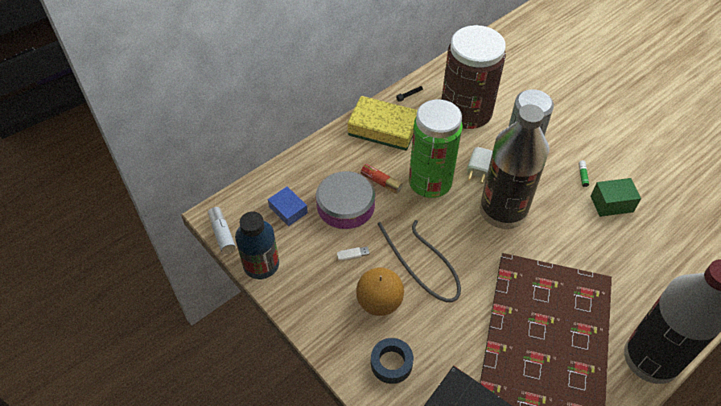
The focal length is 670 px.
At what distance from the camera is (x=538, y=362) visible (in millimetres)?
830

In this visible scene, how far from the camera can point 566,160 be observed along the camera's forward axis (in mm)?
1038

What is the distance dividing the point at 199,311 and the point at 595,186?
99.9 cm

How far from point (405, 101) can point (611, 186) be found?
35.3 centimetres

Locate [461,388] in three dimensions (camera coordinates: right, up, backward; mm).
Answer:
(113, -207, -749)

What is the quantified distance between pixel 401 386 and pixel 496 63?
0.48m

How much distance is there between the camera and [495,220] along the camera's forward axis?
0.95 meters

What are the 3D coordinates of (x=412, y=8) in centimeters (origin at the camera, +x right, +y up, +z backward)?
(10.9, 40.8, -140.9)

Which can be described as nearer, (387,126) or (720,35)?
(387,126)

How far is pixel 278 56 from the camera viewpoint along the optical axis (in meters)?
1.23

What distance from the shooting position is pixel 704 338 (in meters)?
0.72

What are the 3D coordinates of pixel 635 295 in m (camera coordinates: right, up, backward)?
(0.368, -0.123, -0.898)

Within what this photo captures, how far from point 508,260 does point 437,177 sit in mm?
152

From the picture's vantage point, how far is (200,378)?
60.62 inches

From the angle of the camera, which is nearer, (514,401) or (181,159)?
(514,401)

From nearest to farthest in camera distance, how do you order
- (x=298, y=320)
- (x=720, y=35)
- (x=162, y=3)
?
(x=298, y=320) → (x=162, y=3) → (x=720, y=35)

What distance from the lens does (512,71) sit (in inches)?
45.55

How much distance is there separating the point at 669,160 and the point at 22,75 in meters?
1.48

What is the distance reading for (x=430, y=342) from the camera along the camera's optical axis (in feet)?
2.81

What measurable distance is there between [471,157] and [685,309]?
0.40 meters

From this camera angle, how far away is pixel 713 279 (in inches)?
26.56

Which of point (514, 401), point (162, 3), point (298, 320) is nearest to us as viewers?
point (514, 401)

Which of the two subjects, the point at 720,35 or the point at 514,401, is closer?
the point at 514,401
